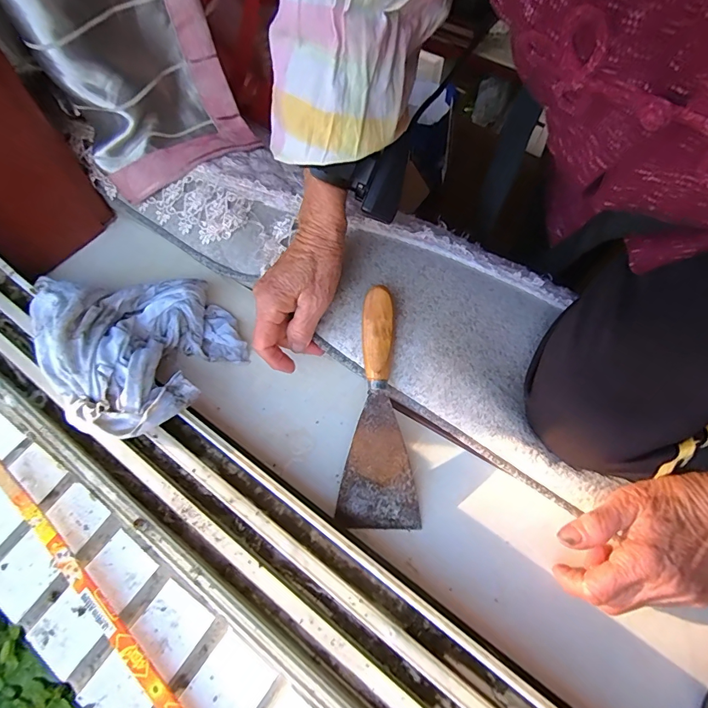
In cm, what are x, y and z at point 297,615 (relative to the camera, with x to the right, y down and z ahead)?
(-3.8, 17.6, 28.4)

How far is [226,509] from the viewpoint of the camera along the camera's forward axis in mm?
335

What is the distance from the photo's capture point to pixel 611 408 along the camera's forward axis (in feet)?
0.96

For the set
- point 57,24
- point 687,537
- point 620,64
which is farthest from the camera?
point 57,24

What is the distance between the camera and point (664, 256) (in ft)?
0.98

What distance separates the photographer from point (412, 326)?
14.60 inches

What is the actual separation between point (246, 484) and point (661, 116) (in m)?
0.34

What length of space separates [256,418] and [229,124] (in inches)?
13.89

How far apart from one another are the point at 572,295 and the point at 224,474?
38.5 centimetres

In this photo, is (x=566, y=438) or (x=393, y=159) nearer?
(x=566, y=438)

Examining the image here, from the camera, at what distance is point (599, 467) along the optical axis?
0.31 m

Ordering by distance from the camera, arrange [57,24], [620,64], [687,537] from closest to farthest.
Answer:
[620,64]
[687,537]
[57,24]

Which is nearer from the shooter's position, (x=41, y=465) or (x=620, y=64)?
(x=620, y=64)

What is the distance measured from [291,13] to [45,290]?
312 mm

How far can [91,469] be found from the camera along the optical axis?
330 millimetres

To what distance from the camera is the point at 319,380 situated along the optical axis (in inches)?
16.17

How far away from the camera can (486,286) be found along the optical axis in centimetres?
41.4

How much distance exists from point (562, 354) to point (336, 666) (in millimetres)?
275

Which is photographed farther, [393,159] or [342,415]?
[342,415]

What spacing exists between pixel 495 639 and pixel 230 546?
0.21 m

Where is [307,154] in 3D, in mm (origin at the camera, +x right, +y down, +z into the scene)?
(-34, -144, 305)

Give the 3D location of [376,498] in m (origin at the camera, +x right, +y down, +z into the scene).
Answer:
(0.019, 0.120, 0.350)

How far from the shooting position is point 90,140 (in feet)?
1.53
